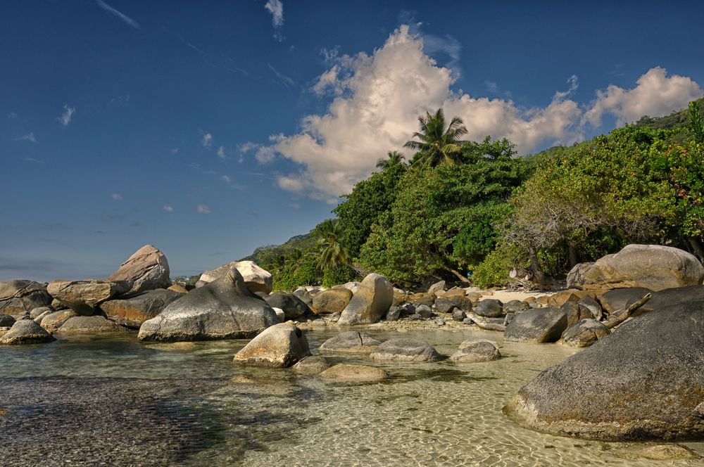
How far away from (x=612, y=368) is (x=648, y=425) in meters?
0.64

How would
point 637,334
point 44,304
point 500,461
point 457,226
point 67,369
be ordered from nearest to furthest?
point 500,461 < point 637,334 < point 67,369 < point 44,304 < point 457,226

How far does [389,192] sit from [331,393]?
33.1 m

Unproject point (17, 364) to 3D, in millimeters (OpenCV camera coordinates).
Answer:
(-7510, 2952, 10773)

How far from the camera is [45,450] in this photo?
5090mm

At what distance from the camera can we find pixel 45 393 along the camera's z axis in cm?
791

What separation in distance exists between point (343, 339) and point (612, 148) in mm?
17535

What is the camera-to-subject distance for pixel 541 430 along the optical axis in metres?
5.40

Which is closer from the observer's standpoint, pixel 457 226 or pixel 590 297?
pixel 590 297

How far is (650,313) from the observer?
19.9 ft

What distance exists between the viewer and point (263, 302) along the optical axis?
1597 cm

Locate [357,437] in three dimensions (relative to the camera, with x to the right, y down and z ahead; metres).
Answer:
(0.07, 2.31, 5.42)

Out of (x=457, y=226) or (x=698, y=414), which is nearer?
(x=698, y=414)

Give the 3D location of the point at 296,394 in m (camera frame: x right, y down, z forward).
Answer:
(-0.89, 2.55, 7.60)

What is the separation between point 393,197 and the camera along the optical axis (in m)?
39.5

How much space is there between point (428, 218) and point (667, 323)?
25.7 m

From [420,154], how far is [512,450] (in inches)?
1632

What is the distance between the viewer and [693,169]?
19672mm

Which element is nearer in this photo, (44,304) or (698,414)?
(698,414)

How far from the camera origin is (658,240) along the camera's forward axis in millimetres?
22422

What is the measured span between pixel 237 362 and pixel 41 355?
5.60 m

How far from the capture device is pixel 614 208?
2014 centimetres

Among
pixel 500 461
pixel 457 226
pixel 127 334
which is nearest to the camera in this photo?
pixel 500 461
